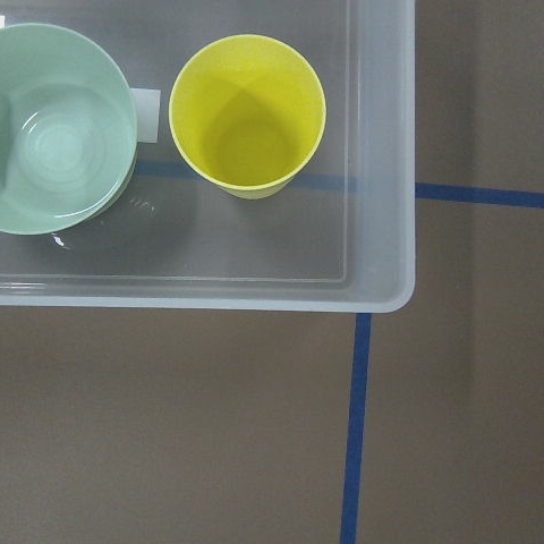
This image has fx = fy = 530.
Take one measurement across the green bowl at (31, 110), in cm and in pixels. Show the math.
True size ≈ 11.8 cm
Edges: (30, 24), (30, 234)
Apparent size = 234 − 24 = 210 px
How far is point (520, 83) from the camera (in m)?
0.345
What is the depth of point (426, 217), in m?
0.341
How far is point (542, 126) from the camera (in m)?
0.344
